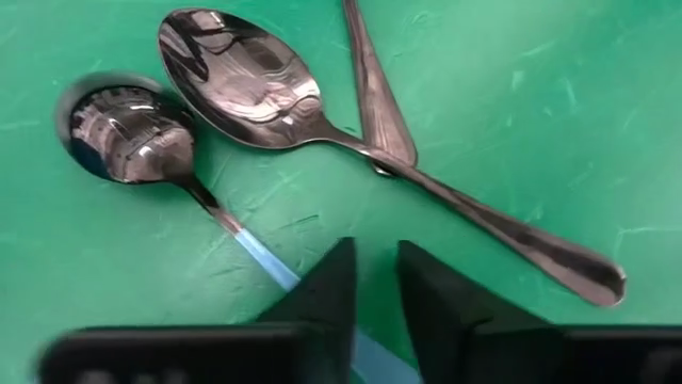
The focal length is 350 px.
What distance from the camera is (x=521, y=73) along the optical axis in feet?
0.367

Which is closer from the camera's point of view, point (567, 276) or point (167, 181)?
point (167, 181)

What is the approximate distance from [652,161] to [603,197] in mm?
23

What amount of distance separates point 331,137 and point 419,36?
4.2cm

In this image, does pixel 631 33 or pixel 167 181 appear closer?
pixel 167 181

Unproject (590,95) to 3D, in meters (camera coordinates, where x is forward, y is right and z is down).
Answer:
(0.113, 0.082, -0.033)

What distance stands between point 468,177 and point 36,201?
11.0 cm

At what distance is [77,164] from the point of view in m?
0.086

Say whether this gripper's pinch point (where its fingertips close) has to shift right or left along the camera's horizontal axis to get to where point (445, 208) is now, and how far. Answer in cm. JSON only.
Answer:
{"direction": "right", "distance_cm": 1.7}

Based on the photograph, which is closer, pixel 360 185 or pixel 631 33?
pixel 360 185

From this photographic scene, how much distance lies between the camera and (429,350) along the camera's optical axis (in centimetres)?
7.4

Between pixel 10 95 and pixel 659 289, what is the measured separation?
0.189 meters

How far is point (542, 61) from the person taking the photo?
0.114 m

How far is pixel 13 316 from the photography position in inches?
3.25

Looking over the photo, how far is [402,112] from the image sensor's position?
9.6cm

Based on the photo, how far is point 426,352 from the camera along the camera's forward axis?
76 mm

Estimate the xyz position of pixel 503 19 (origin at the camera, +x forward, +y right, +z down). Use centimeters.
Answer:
(11.5, 5.3, -5.9)

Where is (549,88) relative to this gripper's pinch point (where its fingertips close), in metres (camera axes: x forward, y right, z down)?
(0.002, 0.057, -0.054)

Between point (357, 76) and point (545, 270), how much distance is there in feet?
0.257

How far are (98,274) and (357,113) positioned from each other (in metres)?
0.077

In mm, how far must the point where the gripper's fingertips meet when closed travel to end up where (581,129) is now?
77

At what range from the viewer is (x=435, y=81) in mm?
100

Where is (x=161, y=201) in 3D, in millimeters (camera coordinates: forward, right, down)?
(86, -46, 1)

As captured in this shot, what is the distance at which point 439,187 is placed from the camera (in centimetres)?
9.0
